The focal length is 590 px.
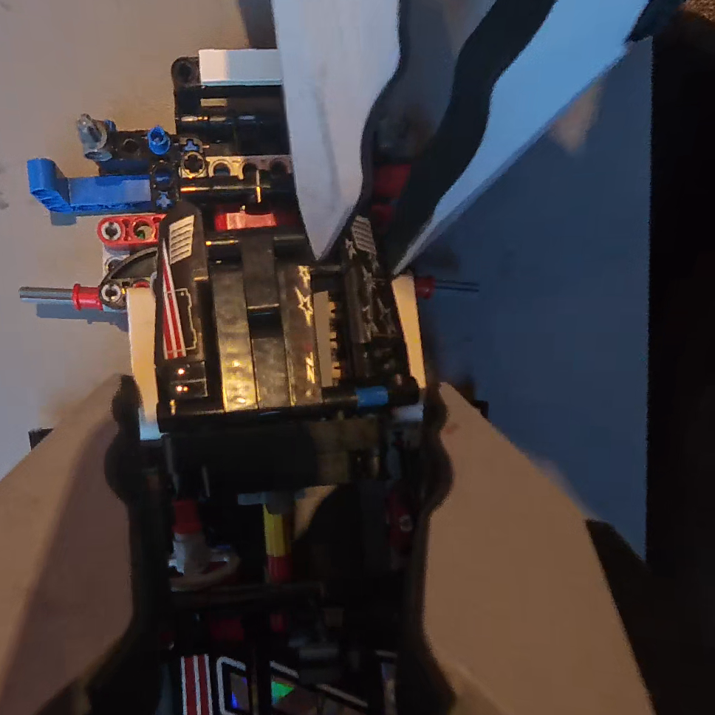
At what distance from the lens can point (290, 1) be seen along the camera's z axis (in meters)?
0.107

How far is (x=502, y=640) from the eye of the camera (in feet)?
0.232

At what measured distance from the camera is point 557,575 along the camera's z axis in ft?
0.267

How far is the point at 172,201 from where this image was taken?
0.545 feet

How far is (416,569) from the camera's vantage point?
81 mm

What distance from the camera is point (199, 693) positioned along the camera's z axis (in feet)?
0.381

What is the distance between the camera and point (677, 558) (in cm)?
26.3

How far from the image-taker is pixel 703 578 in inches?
9.77

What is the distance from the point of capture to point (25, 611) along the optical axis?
0.219 ft
